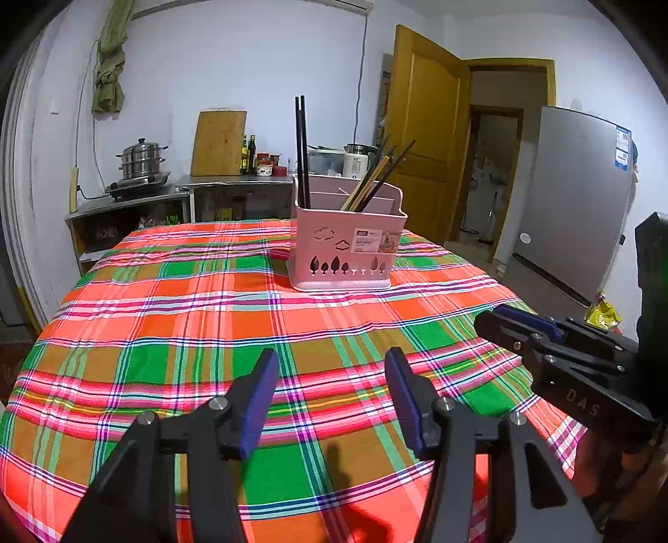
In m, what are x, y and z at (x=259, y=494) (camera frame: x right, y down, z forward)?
(-0.043, 0.128, 0.116)

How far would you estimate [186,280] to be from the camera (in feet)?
1.022

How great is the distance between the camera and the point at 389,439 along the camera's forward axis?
6.42 inches

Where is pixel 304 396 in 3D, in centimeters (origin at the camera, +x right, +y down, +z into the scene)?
(-2.1, 8.8, 19.3)

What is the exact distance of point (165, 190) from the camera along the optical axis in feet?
3.355

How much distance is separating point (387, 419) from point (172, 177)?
1.742 meters

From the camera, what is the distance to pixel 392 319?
0.297m

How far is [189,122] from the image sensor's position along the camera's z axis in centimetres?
117.6

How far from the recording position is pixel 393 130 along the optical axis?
4.544 ft

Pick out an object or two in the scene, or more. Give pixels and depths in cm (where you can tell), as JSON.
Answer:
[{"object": "plaid cloth", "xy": [167, 334], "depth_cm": 21.8}, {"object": "pink utensil basket", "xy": [347, 251], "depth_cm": 32.4}, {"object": "grey fridge", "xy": [576, 201]}, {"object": "steel steamer pot", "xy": [142, 161], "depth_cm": 93.7}, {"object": "cutting board", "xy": [219, 142], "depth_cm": 129.2}]

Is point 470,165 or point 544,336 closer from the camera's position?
point 544,336

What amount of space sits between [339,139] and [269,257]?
161.2 centimetres

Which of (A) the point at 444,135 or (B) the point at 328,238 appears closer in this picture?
(B) the point at 328,238

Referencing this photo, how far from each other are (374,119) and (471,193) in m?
2.281

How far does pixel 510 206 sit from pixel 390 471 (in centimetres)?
315.8

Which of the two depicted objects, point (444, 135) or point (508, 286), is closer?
point (508, 286)

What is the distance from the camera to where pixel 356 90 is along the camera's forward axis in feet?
4.830

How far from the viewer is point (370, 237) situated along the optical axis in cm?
32.1
